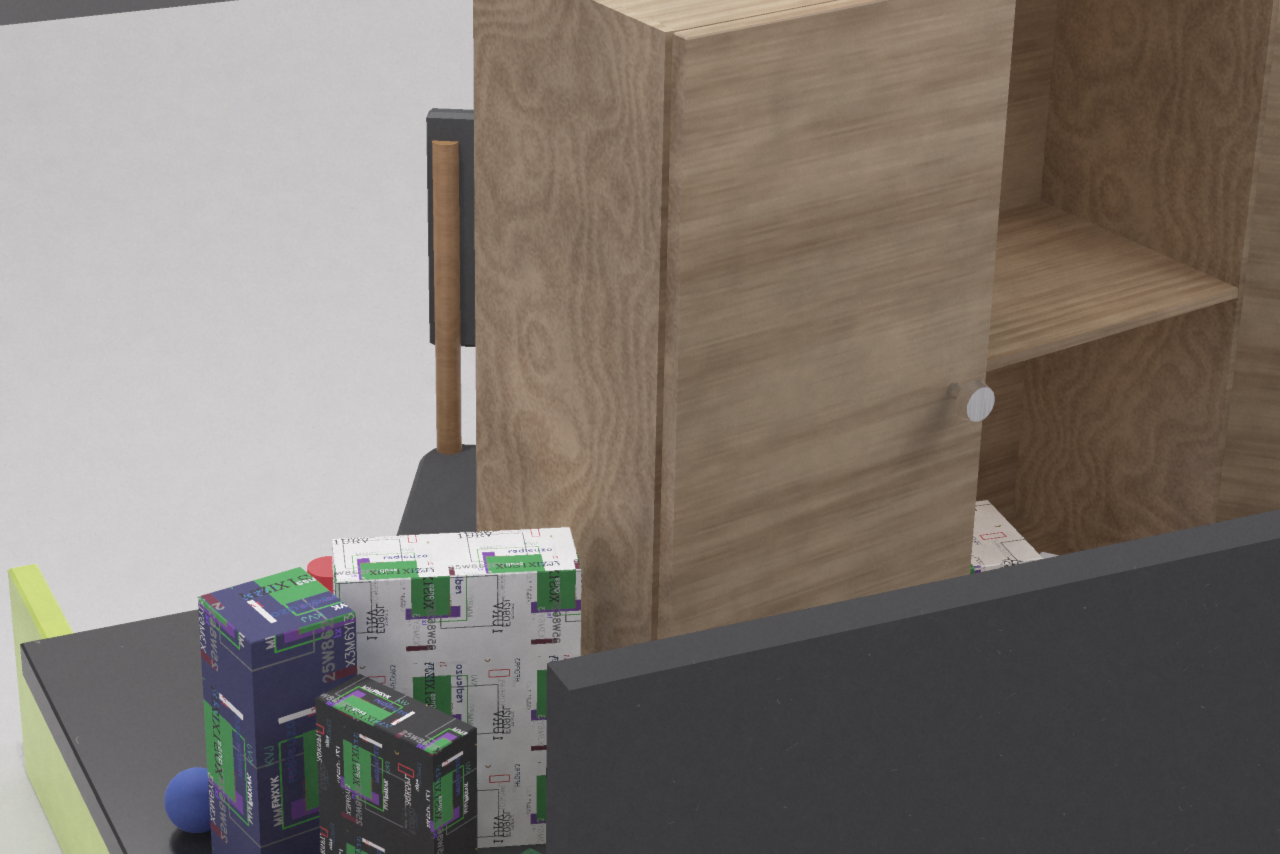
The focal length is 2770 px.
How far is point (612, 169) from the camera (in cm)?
166.7
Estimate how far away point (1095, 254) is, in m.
2.027
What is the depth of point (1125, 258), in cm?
202.1
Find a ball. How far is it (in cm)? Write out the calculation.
Pixel: (189, 800)
Edge pixels: (184, 770), (188, 831)
Size in pixels = √((188 - 184)² + (831 - 770)²) = 61 px
Real size ≈ 3.9 cm
Distance from the camera = focal length · real size / size in pixels = 2770 · 3.9 / 61 = 177.1 cm
